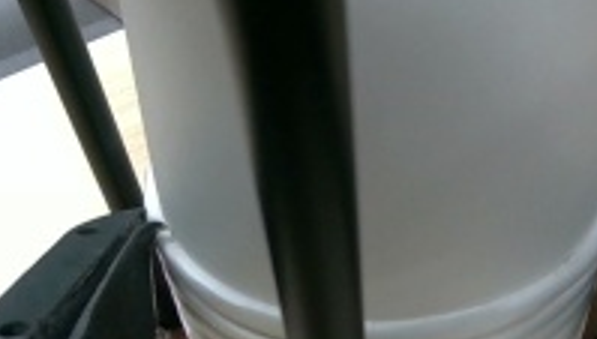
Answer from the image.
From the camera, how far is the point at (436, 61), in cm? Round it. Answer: approximately 5 cm
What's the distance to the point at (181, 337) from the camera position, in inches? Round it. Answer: approximately 5 in
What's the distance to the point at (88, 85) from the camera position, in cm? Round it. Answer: approximately 10 cm
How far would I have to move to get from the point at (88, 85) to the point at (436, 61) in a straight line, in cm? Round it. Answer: approximately 6 cm
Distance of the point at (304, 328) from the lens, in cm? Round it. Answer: approximately 4 cm
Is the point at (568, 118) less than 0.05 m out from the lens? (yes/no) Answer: no
